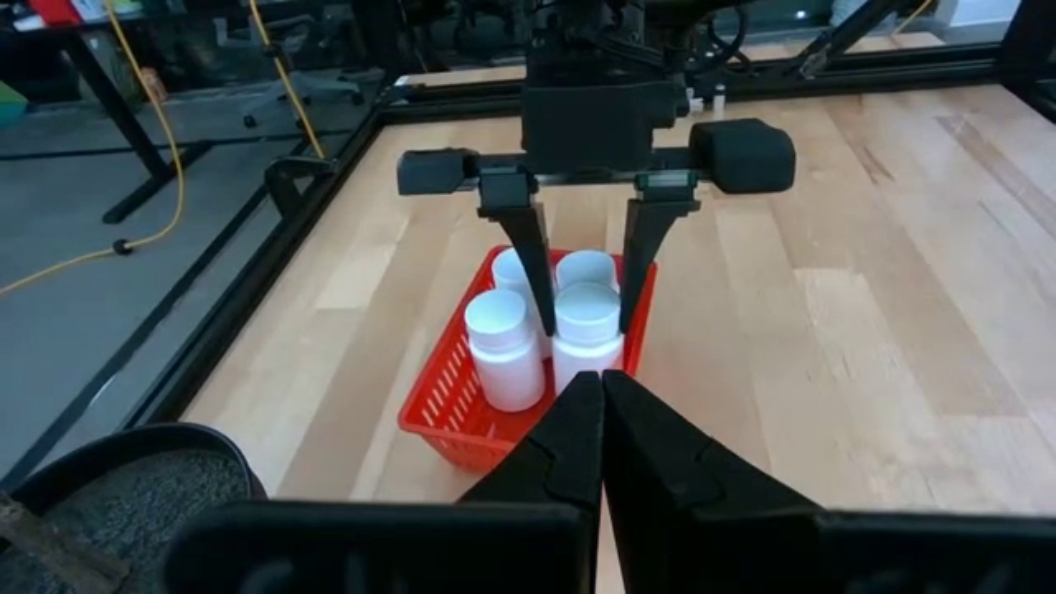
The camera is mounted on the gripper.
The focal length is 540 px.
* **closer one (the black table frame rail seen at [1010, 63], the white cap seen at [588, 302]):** white cap
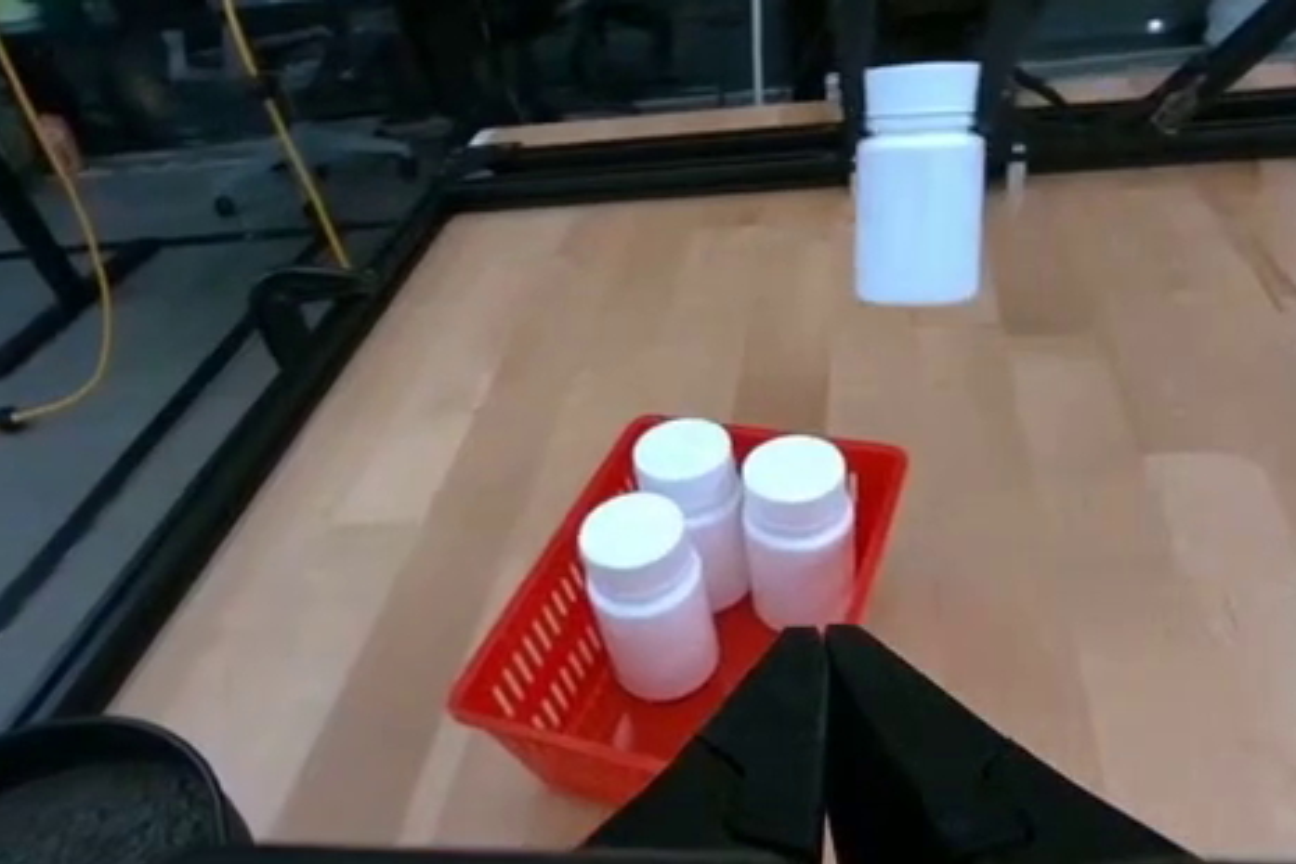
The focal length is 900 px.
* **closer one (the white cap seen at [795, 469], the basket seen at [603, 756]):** basket
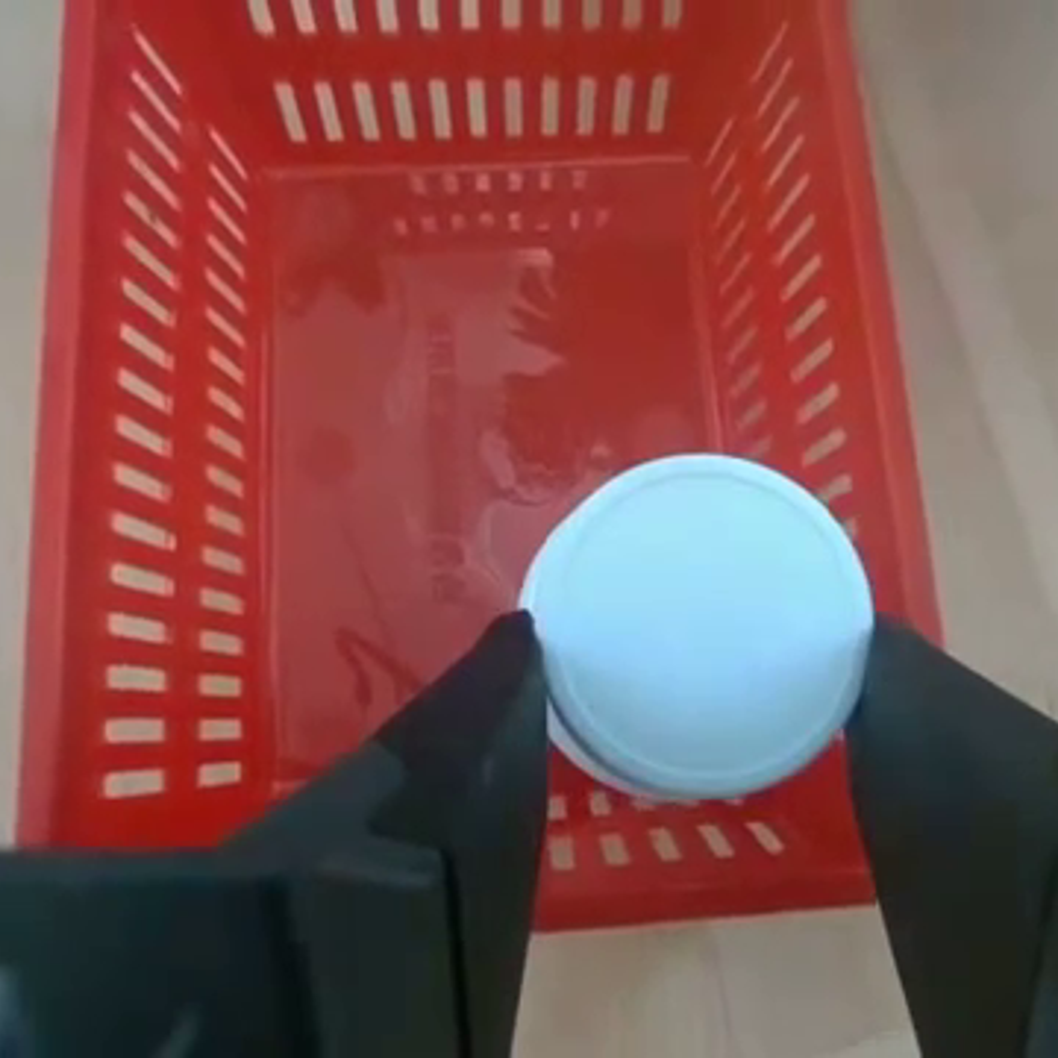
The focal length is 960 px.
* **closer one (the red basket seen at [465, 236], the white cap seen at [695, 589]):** white cap
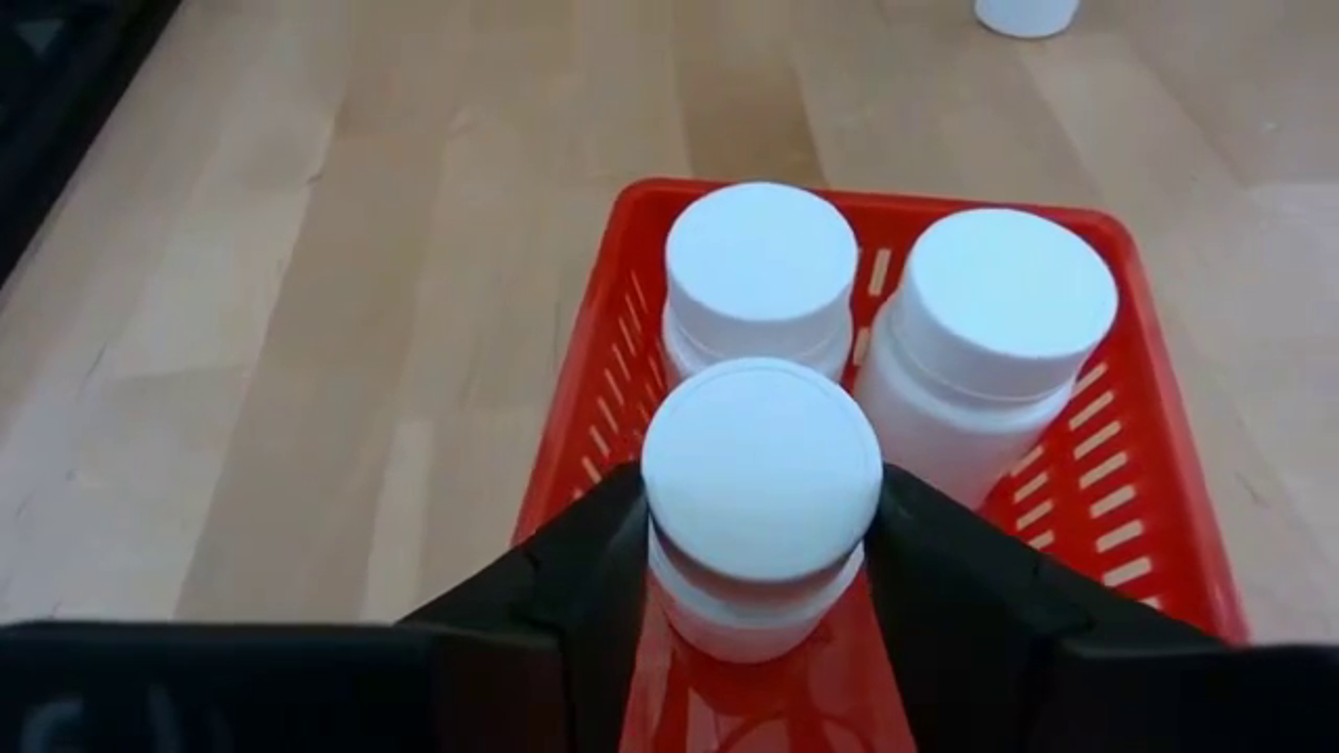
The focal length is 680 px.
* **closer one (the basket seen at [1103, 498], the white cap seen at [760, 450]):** white cap
